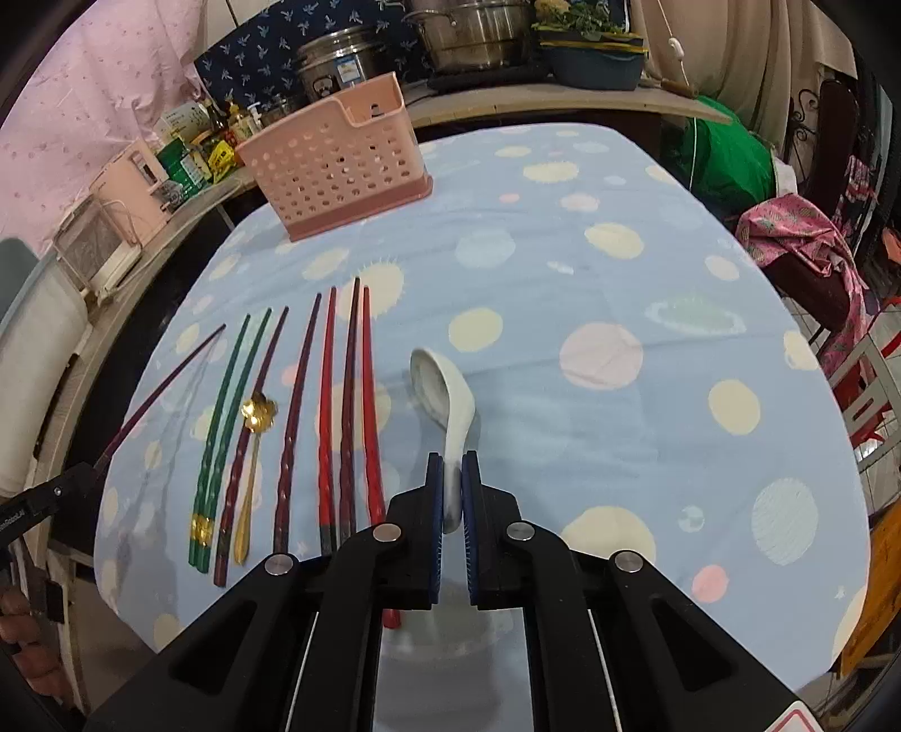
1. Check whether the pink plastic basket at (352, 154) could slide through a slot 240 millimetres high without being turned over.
Yes
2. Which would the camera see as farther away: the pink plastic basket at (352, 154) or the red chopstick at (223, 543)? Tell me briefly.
The pink plastic basket is further.
